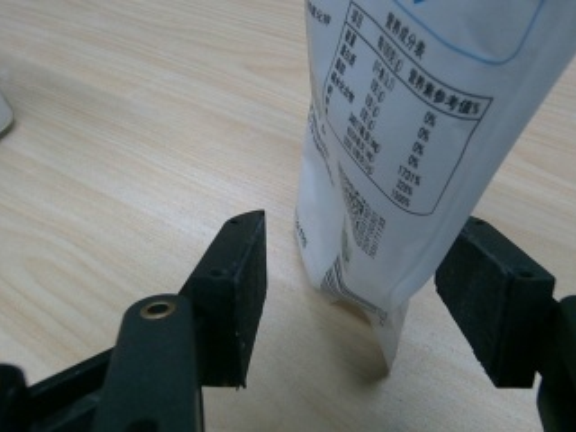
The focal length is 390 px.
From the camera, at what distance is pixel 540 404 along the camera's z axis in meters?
0.067

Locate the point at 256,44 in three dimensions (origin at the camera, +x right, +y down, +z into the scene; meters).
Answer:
(-0.023, -0.128, 0.292)

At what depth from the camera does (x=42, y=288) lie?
6.48 inches

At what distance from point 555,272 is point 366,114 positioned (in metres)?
0.150

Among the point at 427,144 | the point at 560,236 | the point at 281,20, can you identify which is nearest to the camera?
the point at 427,144

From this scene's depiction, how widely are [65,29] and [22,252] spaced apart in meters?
0.208

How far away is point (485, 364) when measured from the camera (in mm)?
77

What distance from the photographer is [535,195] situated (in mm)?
195

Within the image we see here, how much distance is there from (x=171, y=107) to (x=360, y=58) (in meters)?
0.201

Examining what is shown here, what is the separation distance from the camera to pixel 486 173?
0.060m

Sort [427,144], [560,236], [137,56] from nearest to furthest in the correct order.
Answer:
[427,144] < [560,236] < [137,56]

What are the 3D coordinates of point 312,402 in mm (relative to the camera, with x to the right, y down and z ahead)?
(9, 64, 134)

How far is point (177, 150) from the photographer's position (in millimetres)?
218

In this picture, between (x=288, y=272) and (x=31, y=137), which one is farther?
(x=31, y=137)

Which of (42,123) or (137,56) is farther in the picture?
(137,56)

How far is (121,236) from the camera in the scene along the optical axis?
0.181 m

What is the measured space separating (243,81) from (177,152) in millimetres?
75

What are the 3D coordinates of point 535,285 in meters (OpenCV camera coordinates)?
(0.045, 0.013, 0.067)

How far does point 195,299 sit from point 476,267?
58mm

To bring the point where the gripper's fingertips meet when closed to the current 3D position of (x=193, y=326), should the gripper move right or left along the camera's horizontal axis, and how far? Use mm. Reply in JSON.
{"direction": "left", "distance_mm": 34}

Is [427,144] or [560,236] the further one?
[560,236]

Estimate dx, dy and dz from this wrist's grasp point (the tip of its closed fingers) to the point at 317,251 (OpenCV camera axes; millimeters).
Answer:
(-8, 3, 22)

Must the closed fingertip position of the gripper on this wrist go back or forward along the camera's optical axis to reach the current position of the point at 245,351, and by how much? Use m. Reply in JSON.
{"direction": "back", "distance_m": 0.030}

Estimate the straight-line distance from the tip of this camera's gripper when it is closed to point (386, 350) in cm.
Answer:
5.1

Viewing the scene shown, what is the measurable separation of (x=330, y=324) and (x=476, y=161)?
10.5 centimetres

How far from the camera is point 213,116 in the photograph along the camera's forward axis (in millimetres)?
237

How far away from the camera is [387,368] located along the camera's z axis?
0.458ft
